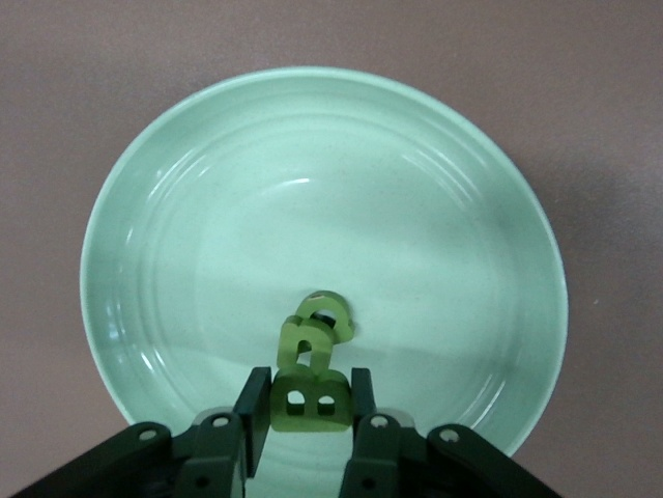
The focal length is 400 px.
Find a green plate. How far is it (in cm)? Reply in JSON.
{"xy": [286, 184], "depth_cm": 17.3}
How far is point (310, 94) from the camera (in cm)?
15.0
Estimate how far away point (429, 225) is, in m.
0.170
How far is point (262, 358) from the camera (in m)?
0.196
